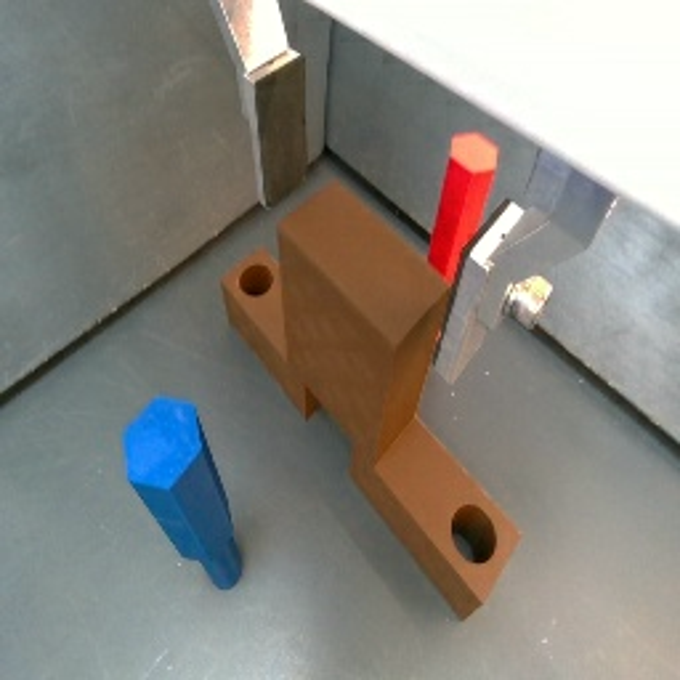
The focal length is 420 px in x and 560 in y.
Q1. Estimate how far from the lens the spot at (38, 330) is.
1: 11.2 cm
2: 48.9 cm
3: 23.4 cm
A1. 3

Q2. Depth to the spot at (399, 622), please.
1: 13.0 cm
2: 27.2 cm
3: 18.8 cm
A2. 3

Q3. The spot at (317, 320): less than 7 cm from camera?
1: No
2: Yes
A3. 1

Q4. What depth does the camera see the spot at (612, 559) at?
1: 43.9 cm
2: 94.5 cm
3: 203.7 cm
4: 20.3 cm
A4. 4

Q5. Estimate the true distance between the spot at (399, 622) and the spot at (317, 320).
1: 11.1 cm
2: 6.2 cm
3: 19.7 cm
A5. 1

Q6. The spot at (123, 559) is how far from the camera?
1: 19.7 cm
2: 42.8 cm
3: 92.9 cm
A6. 1

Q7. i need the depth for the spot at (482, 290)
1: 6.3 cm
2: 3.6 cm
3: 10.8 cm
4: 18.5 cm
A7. 3

